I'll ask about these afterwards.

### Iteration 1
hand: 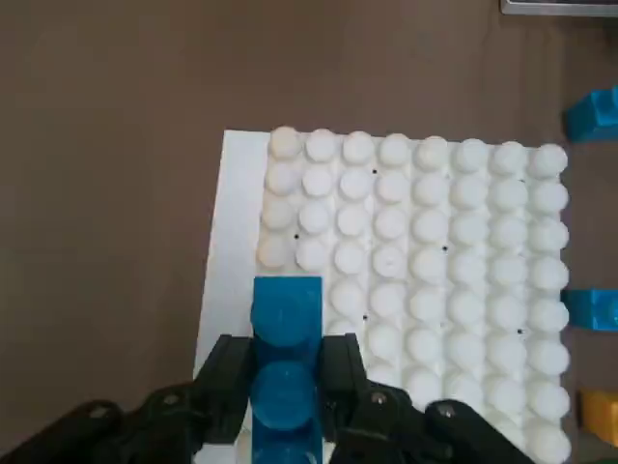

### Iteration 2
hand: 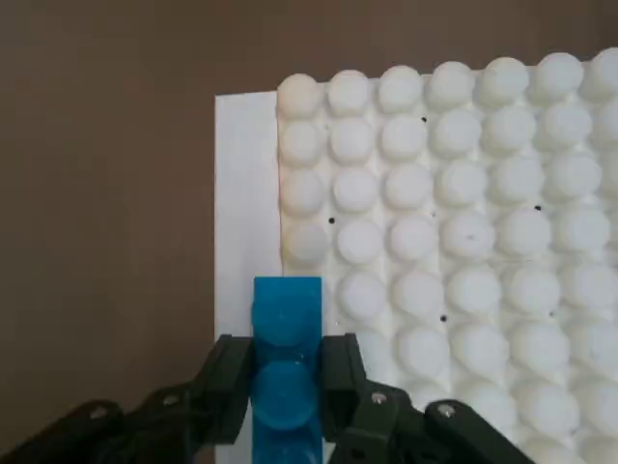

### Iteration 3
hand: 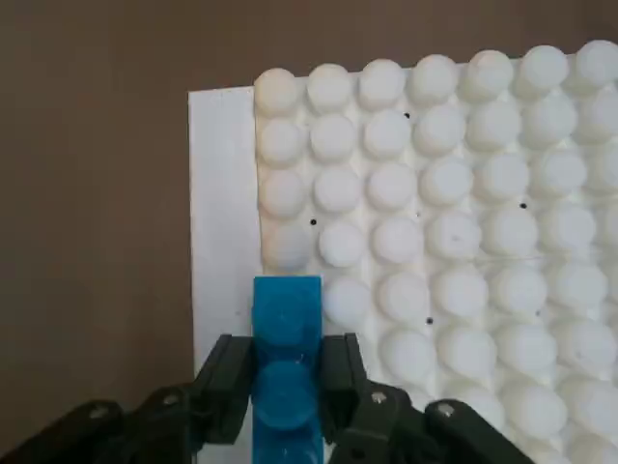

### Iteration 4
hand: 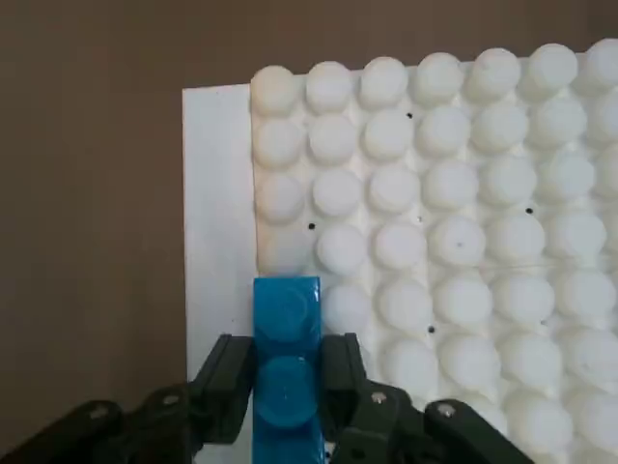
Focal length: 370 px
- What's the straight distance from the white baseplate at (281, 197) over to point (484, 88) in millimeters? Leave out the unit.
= 129
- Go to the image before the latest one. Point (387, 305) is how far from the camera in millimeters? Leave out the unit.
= 204
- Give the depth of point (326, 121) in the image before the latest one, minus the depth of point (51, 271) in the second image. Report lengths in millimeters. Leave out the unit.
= -39
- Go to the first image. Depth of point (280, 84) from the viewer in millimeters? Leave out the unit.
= 360
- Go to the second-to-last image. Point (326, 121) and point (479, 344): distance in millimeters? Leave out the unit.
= 150
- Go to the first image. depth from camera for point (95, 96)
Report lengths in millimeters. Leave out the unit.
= 365
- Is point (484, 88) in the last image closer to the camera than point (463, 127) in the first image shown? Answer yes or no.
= Yes.
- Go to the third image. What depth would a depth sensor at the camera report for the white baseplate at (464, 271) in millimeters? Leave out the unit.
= 204
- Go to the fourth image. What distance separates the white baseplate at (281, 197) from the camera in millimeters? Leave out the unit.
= 204
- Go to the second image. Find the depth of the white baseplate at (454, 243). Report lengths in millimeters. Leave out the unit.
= 210
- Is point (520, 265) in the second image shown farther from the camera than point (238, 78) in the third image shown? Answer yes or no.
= No.
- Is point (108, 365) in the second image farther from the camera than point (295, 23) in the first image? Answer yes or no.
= No.
